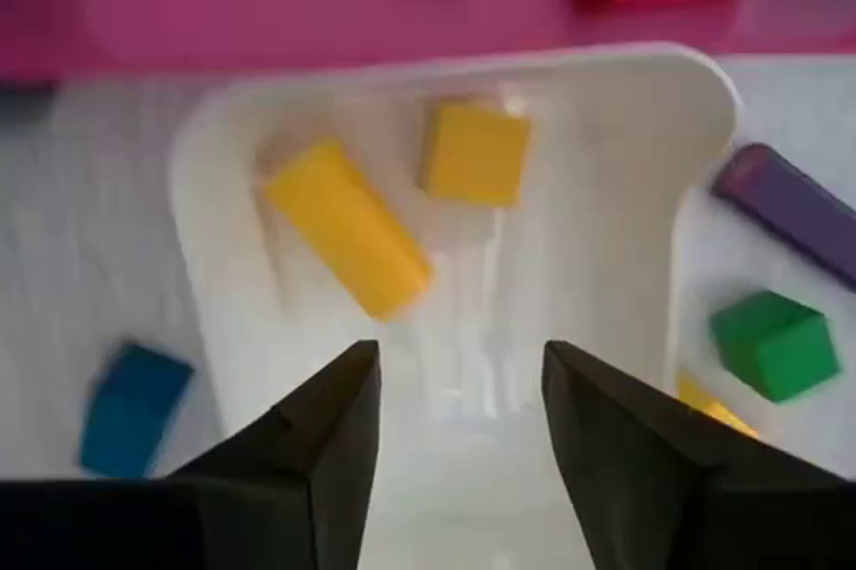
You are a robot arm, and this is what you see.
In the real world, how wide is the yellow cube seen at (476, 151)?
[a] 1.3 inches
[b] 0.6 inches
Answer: a
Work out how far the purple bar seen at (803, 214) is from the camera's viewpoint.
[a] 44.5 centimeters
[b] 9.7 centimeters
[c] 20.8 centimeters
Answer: c
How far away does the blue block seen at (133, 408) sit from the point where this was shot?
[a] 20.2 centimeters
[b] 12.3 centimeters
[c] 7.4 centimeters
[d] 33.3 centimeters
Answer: a
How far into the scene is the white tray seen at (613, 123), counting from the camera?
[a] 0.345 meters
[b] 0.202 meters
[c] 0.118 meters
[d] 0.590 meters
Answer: b
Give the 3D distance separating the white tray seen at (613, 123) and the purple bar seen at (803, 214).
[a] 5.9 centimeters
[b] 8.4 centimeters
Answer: b
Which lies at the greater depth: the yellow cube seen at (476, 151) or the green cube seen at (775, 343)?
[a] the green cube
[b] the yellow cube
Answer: a
